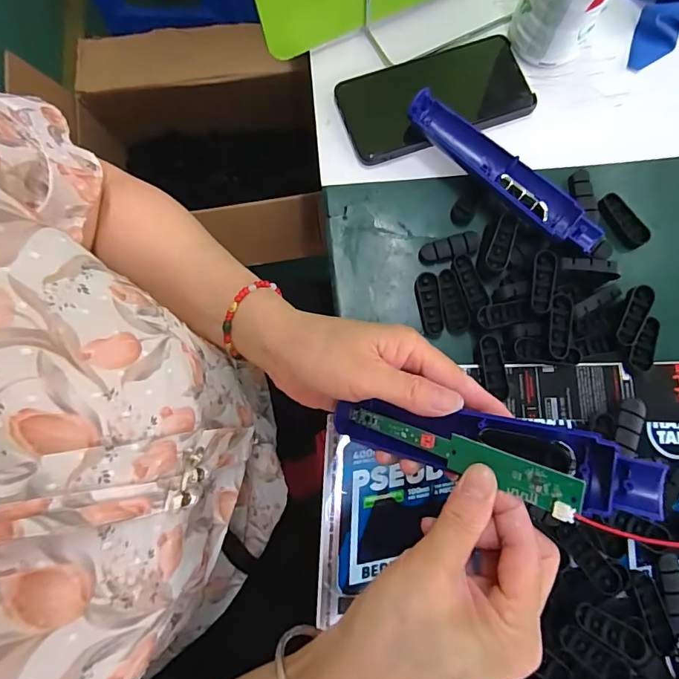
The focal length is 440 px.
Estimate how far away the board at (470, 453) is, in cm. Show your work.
Edges: (338, 410), (581, 506)
Actual span ≈ 14.4 cm
Apparent span = sqrt((581 - 338)^2 + (506 - 410)^2) = 261 px
Distance from the camera = focal length * actual span / apparent span = 440 * 14.4 / 261 = 24.3 cm
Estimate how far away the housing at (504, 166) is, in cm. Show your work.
Edges: (410, 104), (599, 248)
Actual span ≈ 18.3 cm
Apparent span = sqrt((599 - 410)^2 + (248 - 104)^2) = 238 px
Distance from the camera = focal length * actual span / apparent span = 440 * 18.3 / 238 = 33.8 cm
